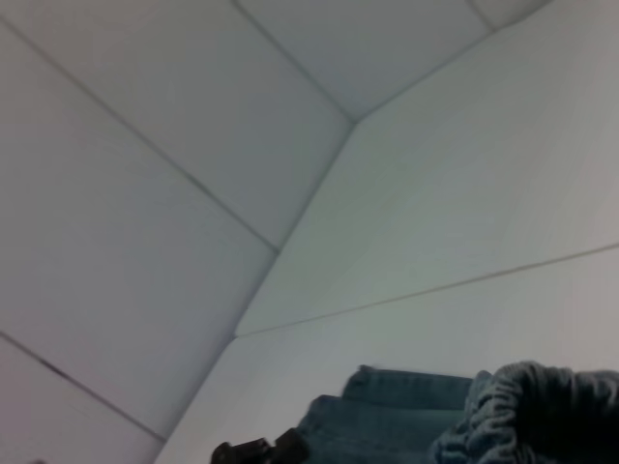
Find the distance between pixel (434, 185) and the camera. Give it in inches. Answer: 30.2 in
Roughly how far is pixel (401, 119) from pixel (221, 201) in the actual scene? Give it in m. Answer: 0.354 m
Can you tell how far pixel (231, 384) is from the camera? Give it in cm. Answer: 83.5 cm
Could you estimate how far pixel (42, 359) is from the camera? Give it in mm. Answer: 807 mm
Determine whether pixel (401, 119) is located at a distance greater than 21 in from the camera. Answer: yes
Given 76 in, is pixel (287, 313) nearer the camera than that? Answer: yes
